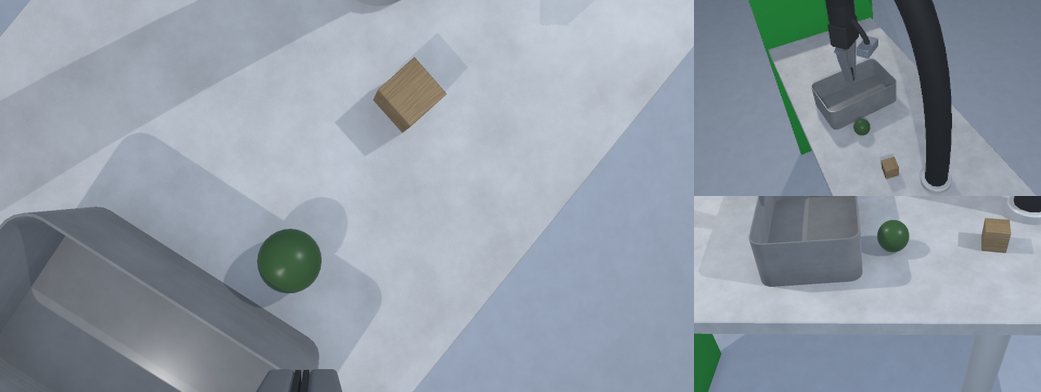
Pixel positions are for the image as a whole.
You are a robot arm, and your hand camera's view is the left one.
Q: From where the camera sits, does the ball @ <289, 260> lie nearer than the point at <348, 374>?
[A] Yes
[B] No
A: [A] Yes
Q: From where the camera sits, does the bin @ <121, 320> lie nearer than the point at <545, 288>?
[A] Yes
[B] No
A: [A] Yes
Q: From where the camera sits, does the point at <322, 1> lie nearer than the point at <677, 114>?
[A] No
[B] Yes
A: [B] Yes
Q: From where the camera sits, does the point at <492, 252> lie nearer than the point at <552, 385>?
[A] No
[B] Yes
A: [B] Yes
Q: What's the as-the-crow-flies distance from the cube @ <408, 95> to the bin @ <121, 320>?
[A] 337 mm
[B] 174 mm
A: [A] 337 mm
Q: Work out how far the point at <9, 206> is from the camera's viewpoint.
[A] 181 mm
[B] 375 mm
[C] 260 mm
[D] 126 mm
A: [B] 375 mm
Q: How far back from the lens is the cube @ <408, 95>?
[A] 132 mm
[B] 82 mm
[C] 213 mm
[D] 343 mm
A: [D] 343 mm
